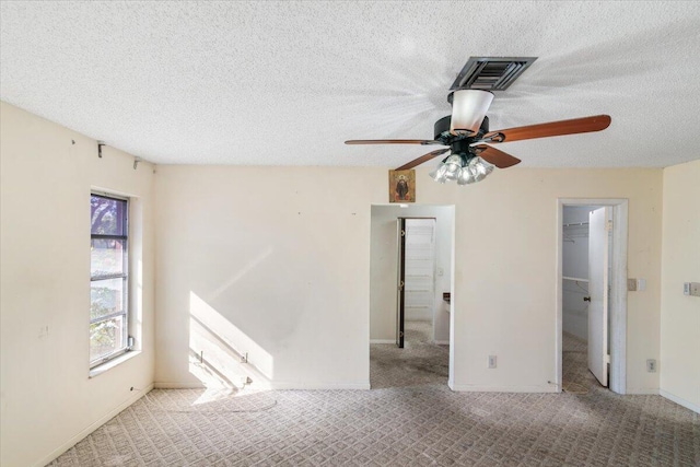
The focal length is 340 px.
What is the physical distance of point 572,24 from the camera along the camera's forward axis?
130cm

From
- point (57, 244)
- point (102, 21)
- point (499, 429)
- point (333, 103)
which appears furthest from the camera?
point (499, 429)

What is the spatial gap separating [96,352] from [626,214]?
548 centimetres

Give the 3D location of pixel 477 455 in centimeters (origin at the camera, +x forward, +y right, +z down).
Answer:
(259, 97, 169)

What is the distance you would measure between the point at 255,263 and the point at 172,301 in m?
1.00

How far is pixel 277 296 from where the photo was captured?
377 cm

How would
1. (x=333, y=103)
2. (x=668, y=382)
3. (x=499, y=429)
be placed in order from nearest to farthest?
(x=333, y=103), (x=499, y=429), (x=668, y=382)

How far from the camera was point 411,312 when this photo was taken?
23.2ft

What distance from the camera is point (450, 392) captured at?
3678 millimetres

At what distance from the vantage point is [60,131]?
254 centimetres

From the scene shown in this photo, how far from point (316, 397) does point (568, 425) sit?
2.35 metres

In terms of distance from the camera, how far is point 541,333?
3.70 m

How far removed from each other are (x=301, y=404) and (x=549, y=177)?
3.56 m

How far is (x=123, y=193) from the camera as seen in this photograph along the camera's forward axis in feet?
10.7

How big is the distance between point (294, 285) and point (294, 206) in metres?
0.89

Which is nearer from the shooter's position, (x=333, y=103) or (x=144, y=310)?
(x=333, y=103)

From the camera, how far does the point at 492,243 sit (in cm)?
377

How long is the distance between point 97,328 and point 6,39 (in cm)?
254

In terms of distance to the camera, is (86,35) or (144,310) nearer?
(86,35)

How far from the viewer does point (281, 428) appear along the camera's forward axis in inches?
117

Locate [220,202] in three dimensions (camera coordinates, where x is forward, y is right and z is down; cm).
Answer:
(378, -144, -34)

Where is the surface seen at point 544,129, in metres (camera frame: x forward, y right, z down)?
(1.58, 0.90, -0.48)

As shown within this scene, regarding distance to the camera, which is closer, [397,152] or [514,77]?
[514,77]
